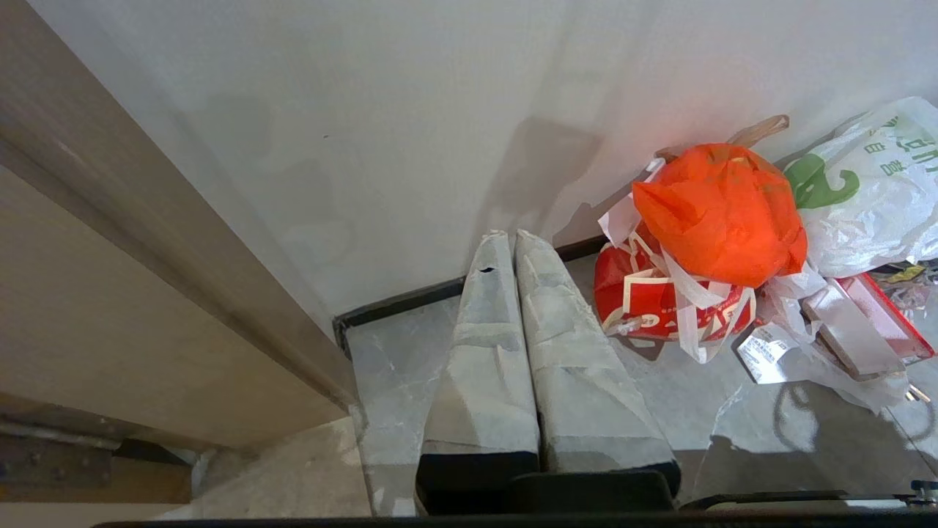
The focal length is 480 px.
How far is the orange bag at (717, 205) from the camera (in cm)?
61.7
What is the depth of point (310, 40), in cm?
38.3
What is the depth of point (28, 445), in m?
0.483
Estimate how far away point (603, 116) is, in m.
0.577
